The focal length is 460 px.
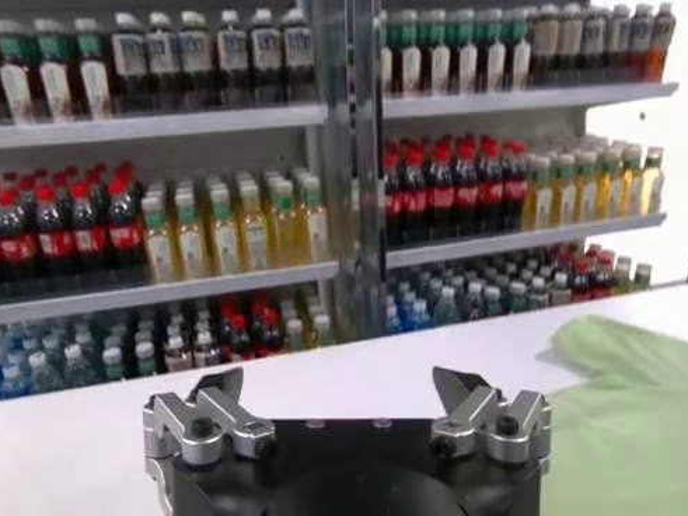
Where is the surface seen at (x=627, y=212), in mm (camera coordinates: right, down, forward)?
(794, -127, 1355)

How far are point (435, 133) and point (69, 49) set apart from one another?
101.1cm

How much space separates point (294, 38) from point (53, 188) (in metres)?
0.620

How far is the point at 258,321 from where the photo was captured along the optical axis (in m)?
1.128

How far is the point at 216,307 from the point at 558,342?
89.0 centimetres

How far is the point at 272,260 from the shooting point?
3.569ft

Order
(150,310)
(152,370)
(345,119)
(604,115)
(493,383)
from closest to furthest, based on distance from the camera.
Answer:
(493,383)
(345,119)
(152,370)
(150,310)
(604,115)

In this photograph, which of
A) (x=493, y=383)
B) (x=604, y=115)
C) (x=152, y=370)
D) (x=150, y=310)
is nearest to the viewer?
(x=493, y=383)

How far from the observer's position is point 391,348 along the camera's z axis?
1.880ft

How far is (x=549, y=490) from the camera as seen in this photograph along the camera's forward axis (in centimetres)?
36.6

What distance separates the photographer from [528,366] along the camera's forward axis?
533 mm

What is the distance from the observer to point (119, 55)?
0.905 meters

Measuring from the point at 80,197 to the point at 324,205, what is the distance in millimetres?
534

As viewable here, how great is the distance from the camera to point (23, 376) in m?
0.980

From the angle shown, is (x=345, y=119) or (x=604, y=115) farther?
(x=604, y=115)

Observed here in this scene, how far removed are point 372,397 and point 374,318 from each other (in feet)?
1.819

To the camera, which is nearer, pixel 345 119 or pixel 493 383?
pixel 493 383

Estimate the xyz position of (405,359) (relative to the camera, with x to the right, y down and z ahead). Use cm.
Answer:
(7.1, 12.0, 54.9)

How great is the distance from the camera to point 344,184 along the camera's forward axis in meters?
1.019

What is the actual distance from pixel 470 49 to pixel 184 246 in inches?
31.99

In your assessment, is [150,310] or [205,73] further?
[150,310]

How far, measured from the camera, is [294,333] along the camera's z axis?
1.129 meters

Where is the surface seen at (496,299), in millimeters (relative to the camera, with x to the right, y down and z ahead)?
(409, 112, 1275)
